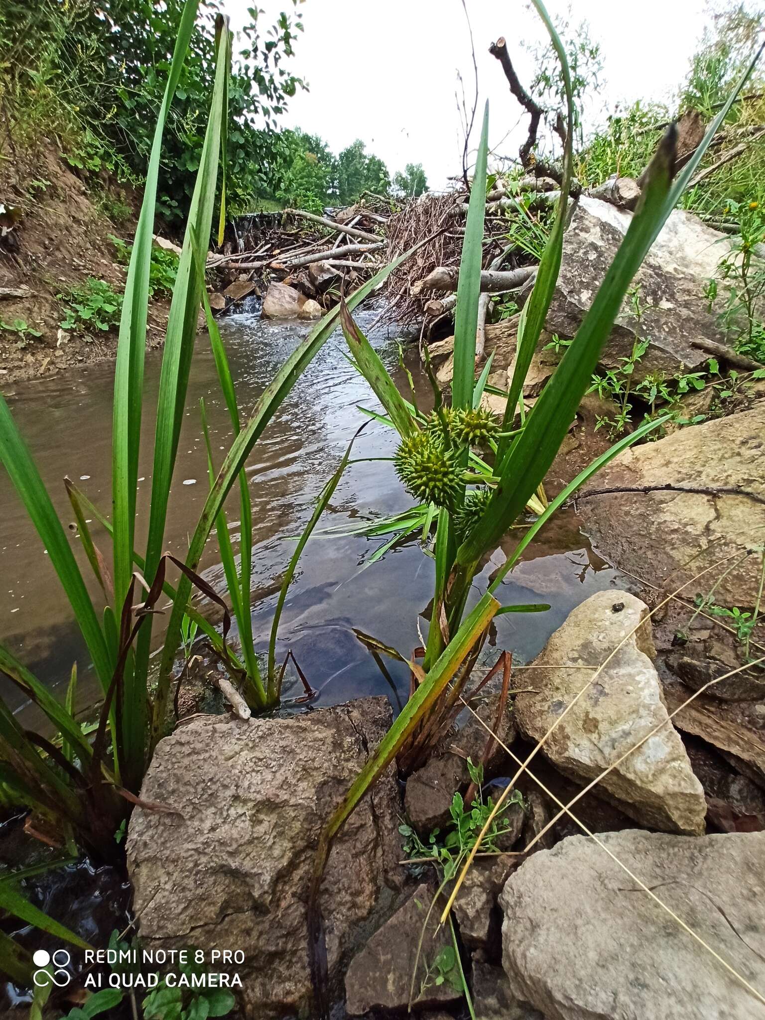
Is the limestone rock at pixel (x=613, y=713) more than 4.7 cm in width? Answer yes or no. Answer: Yes
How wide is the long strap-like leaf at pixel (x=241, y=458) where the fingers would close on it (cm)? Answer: Approximately 1.4 cm.
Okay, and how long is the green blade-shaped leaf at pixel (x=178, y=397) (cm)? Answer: It's about 59.1 cm long.
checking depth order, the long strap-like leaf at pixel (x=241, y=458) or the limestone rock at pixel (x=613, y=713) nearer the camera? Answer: Looks like the long strap-like leaf.
